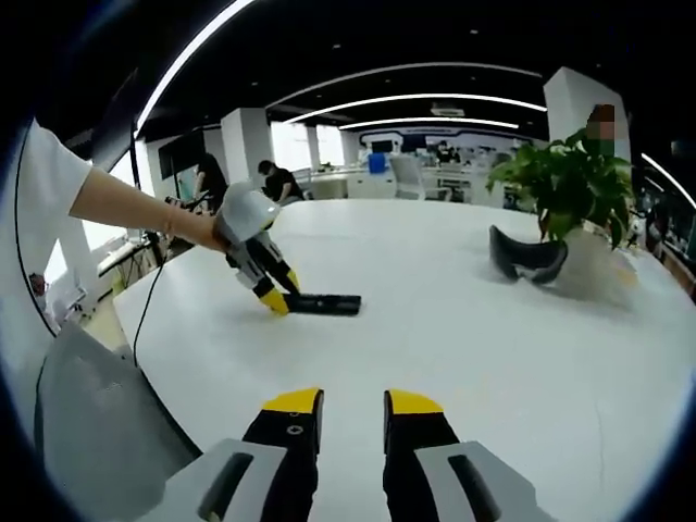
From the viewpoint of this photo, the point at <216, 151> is 3.382 m away.
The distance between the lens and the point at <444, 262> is 0.441 m.
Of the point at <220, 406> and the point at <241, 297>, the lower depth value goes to the point at <220, 406>.
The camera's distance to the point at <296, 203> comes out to 1.255 m.
